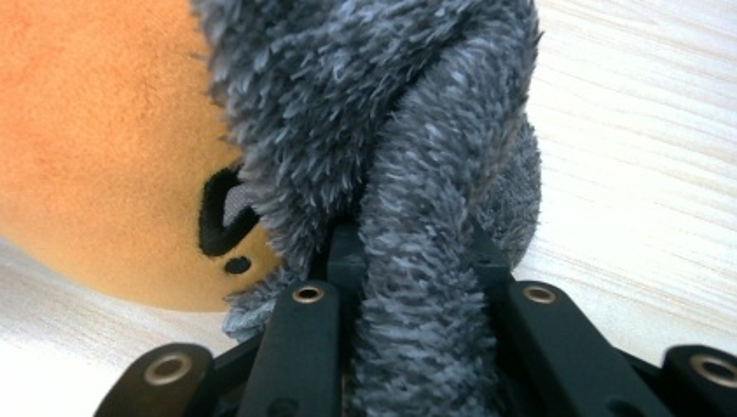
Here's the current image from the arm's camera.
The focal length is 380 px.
(1) Could you estimate how far pixel (715, 358) is from the camera? Measure in cm.
Solution: About 5.7 centimeters.
(2) Range to pixel (140, 398)? Measure in cm.
Solution: About 5.0 centimeters.
(3) In this picture, how far from the camera is pixel (545, 109)? Measure in cm.
Solution: About 18.1 centimeters.
(4) i need the depth for pixel (502, 358)
Measure in cm.
Solution: About 6.9 centimeters.
(5) pixel (432, 344) further than 20 centimeters from cam
Yes or no?
Solution: No.
